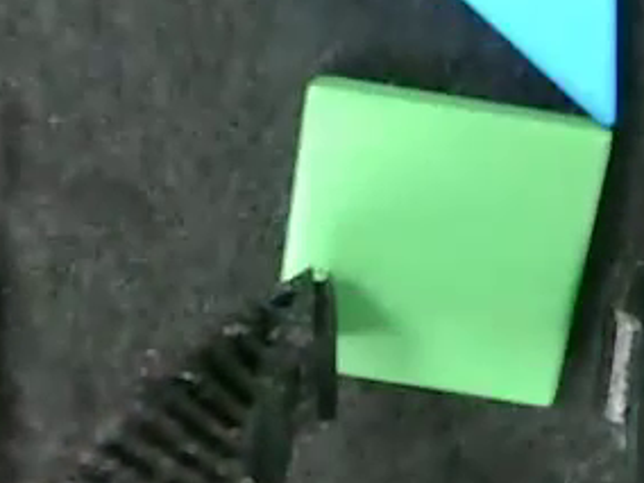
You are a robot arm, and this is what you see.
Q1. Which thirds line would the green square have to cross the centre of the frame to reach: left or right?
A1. Left

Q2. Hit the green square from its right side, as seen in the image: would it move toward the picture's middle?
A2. Yes

